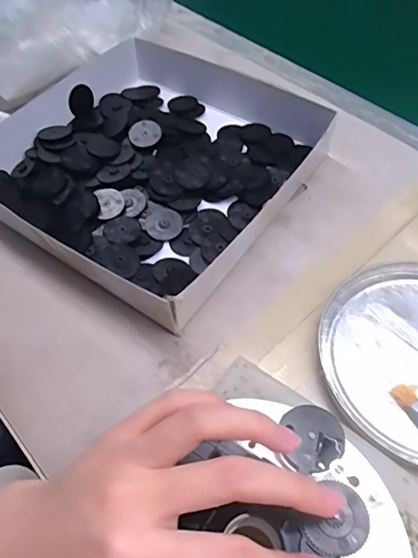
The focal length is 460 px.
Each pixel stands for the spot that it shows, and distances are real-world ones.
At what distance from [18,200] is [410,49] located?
2.710ft

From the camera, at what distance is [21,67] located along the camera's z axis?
0.384 m

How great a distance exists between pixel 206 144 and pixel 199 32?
0.571 ft

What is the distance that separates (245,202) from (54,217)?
140 millimetres

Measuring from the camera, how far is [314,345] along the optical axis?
0.283 m

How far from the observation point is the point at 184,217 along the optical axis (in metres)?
0.334

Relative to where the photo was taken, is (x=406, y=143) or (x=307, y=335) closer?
(x=307, y=335)

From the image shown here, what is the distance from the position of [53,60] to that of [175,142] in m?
0.121

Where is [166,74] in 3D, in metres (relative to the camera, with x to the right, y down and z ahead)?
(-0.039, -0.186, 0.420)

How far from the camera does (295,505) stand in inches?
6.37

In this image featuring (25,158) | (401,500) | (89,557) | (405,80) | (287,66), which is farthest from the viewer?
(405,80)

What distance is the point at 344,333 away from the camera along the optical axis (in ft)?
0.937

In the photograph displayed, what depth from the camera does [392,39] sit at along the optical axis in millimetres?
859

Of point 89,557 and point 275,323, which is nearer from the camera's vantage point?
point 89,557

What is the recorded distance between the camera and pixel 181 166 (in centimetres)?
35.5

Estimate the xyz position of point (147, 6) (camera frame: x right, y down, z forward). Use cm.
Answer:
(-6.1, -26.8, 45.4)

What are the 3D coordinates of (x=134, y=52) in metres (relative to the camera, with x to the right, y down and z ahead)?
(-0.069, -0.207, 0.421)

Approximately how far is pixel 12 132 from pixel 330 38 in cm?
74.9

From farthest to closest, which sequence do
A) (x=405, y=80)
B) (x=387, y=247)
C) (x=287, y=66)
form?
(x=405, y=80) > (x=287, y=66) > (x=387, y=247)

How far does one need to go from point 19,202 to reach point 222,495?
0.877 feet

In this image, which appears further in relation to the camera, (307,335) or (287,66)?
(287,66)

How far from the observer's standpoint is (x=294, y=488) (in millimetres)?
163

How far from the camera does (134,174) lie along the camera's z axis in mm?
353
